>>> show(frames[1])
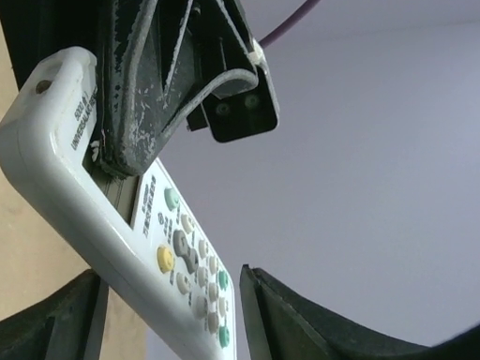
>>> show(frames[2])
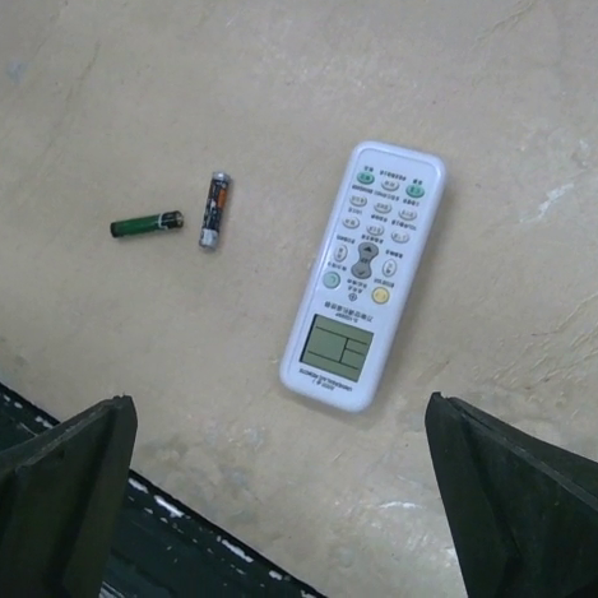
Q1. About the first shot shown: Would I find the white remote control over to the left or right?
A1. Left.

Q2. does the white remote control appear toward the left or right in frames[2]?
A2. Right.

